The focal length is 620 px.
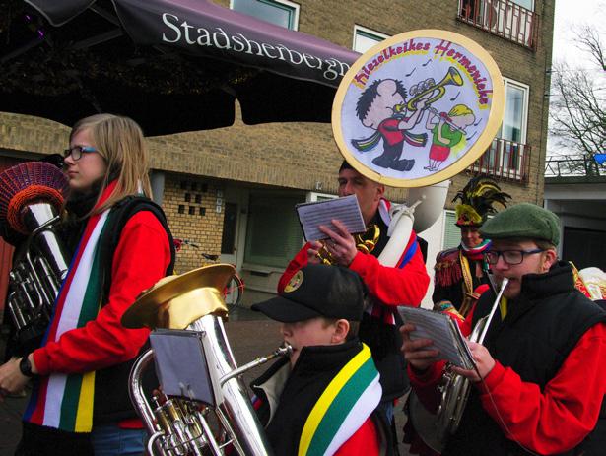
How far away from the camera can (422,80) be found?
2637mm

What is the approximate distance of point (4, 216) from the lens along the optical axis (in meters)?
2.76

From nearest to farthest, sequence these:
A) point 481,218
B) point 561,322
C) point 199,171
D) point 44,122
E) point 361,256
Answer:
1. point 561,322
2. point 361,256
3. point 481,218
4. point 44,122
5. point 199,171

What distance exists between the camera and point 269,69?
310 centimetres

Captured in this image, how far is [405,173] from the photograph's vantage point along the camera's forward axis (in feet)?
8.36

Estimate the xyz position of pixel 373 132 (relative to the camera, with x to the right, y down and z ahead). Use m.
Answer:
(0.31, -0.42, 2.71)

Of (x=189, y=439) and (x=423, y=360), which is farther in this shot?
(x=423, y=360)

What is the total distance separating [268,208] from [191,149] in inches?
113

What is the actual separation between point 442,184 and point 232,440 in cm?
218

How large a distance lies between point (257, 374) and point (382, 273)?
415 cm

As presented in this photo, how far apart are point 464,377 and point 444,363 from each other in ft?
0.75

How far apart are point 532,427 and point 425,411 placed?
55 cm

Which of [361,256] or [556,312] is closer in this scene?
[556,312]

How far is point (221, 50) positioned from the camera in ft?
9.68

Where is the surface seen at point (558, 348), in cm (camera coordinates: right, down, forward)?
(81, 38, 197)

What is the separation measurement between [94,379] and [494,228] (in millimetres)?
1464

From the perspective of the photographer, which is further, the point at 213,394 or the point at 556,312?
the point at 556,312

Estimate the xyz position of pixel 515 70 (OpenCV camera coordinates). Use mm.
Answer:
(5028, -3725, 14703)

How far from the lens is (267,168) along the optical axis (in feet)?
34.7

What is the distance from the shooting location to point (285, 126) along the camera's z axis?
10727 mm

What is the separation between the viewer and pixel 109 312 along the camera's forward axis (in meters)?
2.08

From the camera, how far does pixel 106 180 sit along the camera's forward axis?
2332mm

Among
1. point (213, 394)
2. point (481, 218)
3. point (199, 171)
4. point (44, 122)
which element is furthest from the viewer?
point (199, 171)
